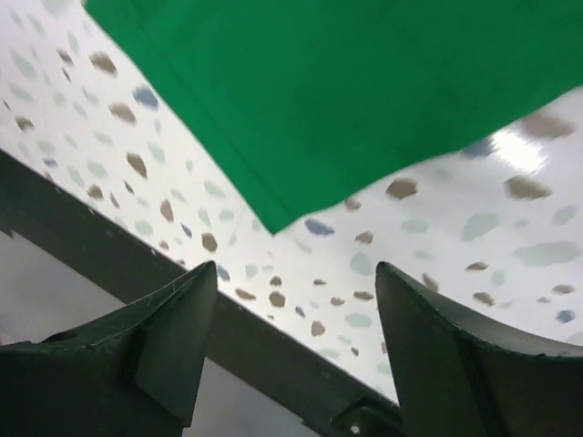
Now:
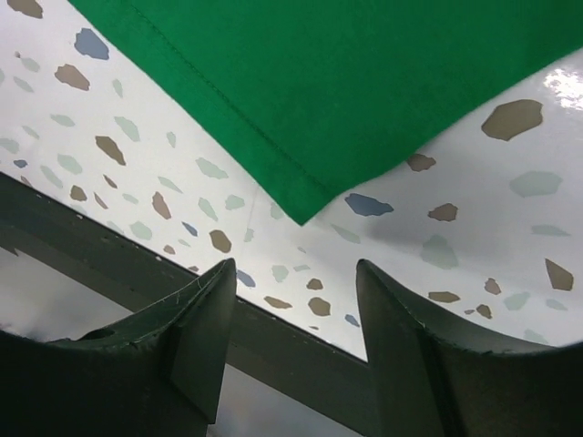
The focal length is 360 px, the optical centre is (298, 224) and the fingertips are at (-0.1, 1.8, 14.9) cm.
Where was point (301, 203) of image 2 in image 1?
[274, 221]
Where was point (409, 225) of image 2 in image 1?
[344, 243]
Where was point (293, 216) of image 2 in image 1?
[268, 229]
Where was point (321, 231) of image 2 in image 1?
[285, 242]
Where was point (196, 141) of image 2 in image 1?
[208, 169]
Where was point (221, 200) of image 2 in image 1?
[216, 212]
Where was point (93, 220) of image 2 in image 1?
[101, 215]
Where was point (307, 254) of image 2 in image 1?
[274, 257]
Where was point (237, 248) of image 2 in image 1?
[221, 248]
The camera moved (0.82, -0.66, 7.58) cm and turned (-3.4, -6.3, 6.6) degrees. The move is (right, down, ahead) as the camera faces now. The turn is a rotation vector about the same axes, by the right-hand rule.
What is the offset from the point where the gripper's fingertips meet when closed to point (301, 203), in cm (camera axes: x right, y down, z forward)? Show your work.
In image 1: (274, 221)
Lens distortion: small
Without the rotation = (274, 221) rotated by (3.4, 6.3, -6.6) degrees = (312, 200)
Parallax in x = 312 - 301 = 11 px
Pixels from centre = 312 - 298 = 14 px
Depth = (focal length * move right - pixels from centre * move ahead) / parallax = (360 * 0.82 - 14 * 7.58) / 11 = (295.2 - 106.12) / 11 = 189.08 / 11 = 17.2 cm
Right of the camera = (x - centre x) * depth / focal length = (301 - 298) * 17.2 / 360 = 0.1 cm
Down from the camera = (y - centre y) * depth / focal length = (203 - 224) * 17.2 / 360 = -1.0 cm
From the fingertips = (right, down, depth) - fingertips = (0.1, -1.0, 17.2) - (-0.1, 1.8, 14.9) = (0.2, -2.8, 2.3) cm
Is that point where the fingertips would close? no
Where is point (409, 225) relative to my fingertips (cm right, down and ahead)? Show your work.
In image 1: (344, 243)
Lens distortion: small, but the parallax is too slight for a reliable depth
Depth: about 14.9 cm
Right of the camera = (x - centre x) * depth / focal length = (409 - 298) * 14.9 / 360 = 4.6 cm
Down from the camera = (y - centre y) * depth / focal length = (225 - 224) * 14.9 / 360 = 0.0 cm
From the fingertips = (right, down, depth) - fingertips = (4.6, 0.0, 14.9) - (-0.1, 1.8, 14.9) = (4.7, -1.8, 0.0) cm
Is that point where the fingertips would close? maybe
